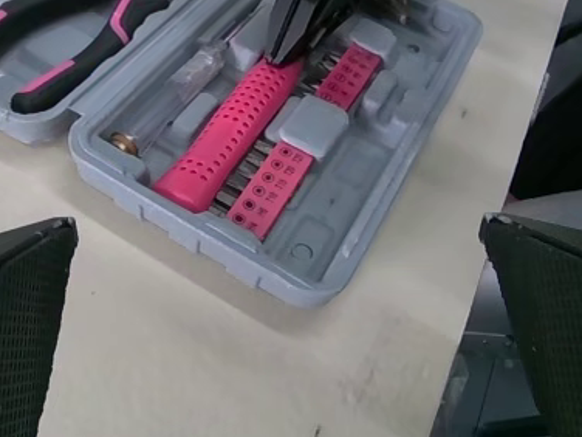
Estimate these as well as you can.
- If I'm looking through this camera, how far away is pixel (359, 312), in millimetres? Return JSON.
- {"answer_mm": 234}
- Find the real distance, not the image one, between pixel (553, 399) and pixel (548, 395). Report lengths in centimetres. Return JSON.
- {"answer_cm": 0.1}
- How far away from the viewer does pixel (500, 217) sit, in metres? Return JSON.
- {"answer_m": 0.106}
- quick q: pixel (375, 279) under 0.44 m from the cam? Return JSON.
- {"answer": true}
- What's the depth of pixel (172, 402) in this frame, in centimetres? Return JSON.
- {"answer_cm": 20.1}
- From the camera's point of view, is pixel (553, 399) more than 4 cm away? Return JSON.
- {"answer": true}
